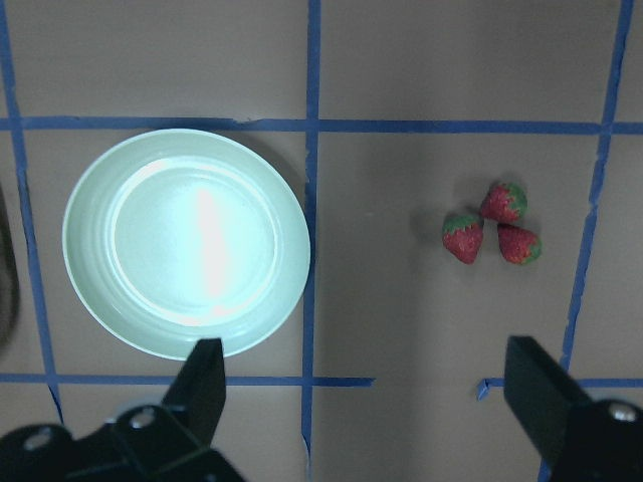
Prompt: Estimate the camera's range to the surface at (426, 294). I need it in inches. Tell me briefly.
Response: Somewhere near 16.5 inches.

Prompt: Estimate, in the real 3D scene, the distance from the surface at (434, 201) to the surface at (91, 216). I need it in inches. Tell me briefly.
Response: roughly 11.1 inches

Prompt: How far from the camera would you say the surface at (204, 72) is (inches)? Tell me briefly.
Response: The depth is 14.4 inches.

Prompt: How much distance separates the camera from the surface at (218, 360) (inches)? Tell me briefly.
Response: 5.4 inches, roughly.

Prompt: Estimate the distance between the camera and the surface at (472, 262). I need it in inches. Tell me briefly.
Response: Looks like 15.2 inches.

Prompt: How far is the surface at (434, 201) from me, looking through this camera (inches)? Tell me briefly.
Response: It's 15.6 inches away.

